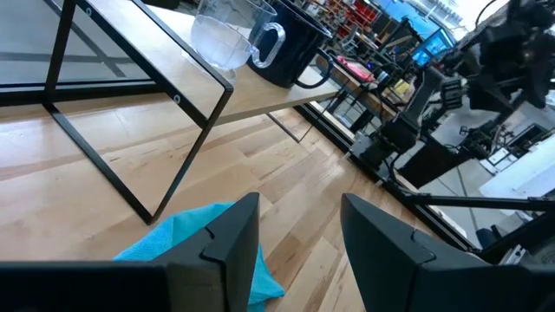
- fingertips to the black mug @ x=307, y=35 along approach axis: 288 millimeters
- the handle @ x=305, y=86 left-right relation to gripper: Right
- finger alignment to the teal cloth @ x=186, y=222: 109 millimeters left, 109 millimeters down
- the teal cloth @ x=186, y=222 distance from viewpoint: 296 millimeters
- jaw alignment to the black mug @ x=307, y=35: 24 millimeters right, 81 millimeters up
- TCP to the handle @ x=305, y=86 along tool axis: 321 millimeters
